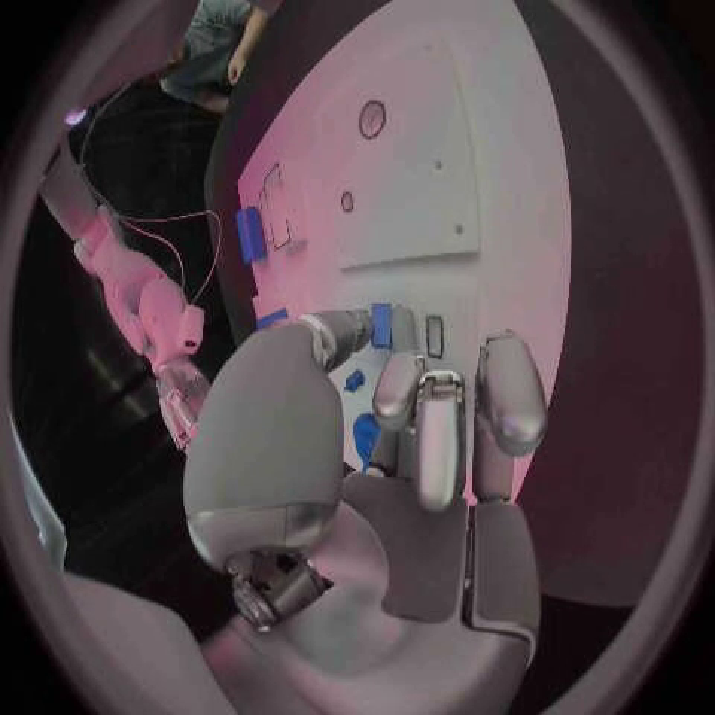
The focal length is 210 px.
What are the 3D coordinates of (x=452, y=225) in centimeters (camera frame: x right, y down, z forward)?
(5.1, -5.9, 9.6)

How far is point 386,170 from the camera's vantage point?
107 millimetres

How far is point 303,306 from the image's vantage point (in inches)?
8.88

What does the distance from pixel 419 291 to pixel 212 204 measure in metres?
0.59

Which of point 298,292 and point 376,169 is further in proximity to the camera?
point 298,292

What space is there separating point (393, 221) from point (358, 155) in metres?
0.05

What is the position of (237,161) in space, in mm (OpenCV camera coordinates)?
(-218, -281, 255)

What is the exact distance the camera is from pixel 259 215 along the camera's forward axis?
9.04 inches

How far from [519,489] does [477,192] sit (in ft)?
0.56

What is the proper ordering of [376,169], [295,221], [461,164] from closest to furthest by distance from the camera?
[461,164], [376,169], [295,221]

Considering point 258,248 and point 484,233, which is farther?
point 258,248

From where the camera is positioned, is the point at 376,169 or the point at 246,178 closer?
the point at 376,169

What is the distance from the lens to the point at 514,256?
83 mm

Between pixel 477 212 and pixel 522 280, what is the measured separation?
3.8 centimetres

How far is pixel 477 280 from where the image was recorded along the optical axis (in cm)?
10.1

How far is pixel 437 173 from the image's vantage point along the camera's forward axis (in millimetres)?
90

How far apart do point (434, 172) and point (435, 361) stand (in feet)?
0.31

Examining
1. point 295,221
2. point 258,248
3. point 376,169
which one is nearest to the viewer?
point 376,169

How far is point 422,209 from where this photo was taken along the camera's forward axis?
10.4 centimetres

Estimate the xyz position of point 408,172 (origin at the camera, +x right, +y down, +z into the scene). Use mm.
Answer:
(29, -89, 99)

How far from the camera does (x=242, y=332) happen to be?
0.47m

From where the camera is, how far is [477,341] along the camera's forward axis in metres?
0.11
